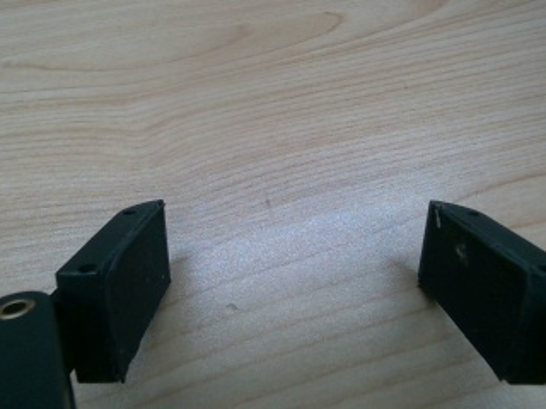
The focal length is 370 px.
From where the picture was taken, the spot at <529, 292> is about 6 cm away.
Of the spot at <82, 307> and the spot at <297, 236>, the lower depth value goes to the spot at <82, 307>.
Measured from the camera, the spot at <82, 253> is 7 cm away.
